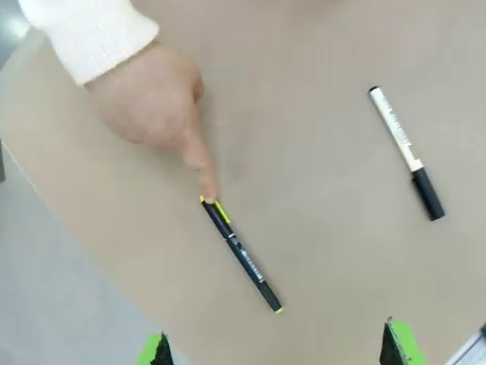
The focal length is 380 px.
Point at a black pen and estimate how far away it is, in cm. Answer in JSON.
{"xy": [215, 210], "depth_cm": 36.1}
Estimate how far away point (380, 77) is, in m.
0.34
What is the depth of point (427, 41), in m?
0.33
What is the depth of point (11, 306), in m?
1.39
